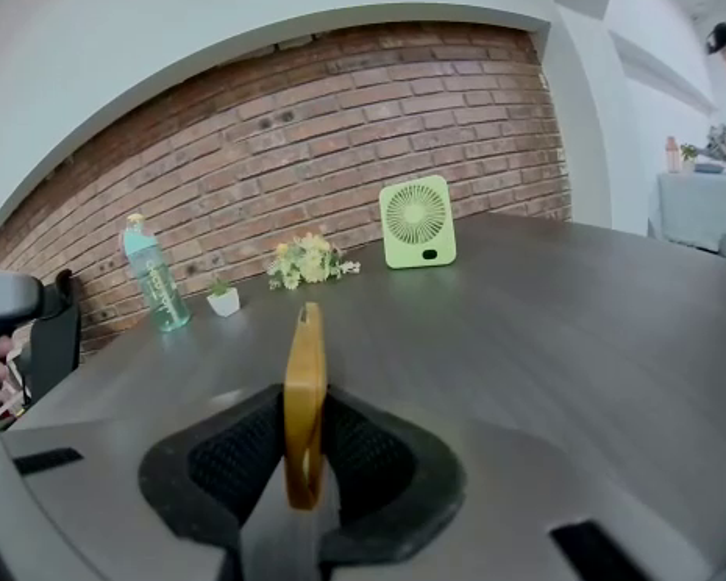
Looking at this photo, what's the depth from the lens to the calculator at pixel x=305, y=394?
Roughly 9.1 cm.

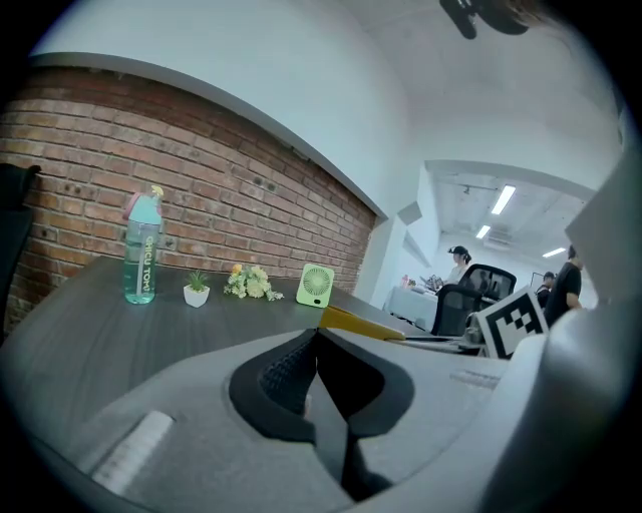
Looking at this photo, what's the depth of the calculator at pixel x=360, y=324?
Roughly 22.4 cm.

